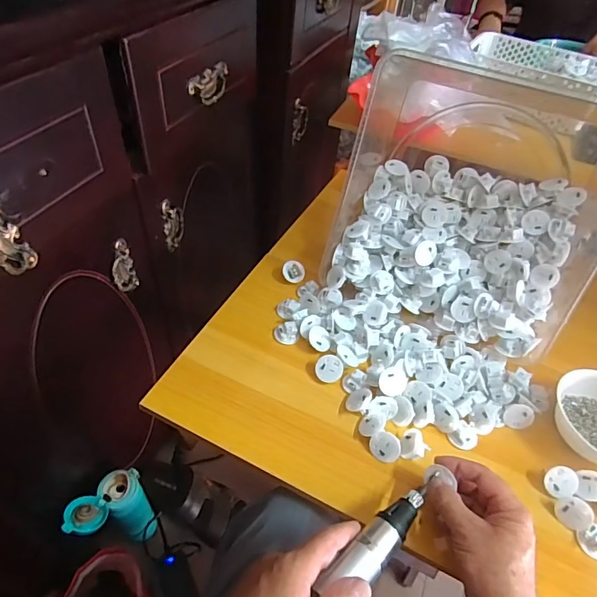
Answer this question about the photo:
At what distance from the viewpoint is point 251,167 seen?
0.811m

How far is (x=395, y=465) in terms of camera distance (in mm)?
478

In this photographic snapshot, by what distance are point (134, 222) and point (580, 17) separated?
1.225 metres

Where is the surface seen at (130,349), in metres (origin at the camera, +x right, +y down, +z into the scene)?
(-0.266, 0.081, 0.704)

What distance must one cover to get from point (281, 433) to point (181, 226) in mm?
369

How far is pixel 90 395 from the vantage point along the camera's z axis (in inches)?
26.07

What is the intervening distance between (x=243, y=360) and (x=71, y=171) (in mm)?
278

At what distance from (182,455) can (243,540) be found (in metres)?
0.524

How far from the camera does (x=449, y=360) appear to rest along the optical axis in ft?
1.841

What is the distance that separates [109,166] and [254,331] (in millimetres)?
258

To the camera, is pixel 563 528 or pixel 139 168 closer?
pixel 563 528

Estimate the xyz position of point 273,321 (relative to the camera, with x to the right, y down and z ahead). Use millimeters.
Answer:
(-33, 31, 593)

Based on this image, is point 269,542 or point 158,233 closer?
point 269,542

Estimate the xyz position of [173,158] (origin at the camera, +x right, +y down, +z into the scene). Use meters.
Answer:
(-0.169, -0.189, 0.601)

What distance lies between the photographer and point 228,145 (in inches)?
28.31

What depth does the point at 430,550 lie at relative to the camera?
16.78 inches

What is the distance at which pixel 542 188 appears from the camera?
57.5 cm

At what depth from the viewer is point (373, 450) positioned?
1.580 feet

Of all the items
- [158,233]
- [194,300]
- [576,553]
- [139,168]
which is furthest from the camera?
[194,300]

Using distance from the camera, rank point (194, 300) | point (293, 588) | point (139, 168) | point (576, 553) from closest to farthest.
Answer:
point (293, 588)
point (576, 553)
point (139, 168)
point (194, 300)

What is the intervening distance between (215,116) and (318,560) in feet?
1.855

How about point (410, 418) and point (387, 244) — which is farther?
point (387, 244)

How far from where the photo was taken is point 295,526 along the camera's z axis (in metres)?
0.450
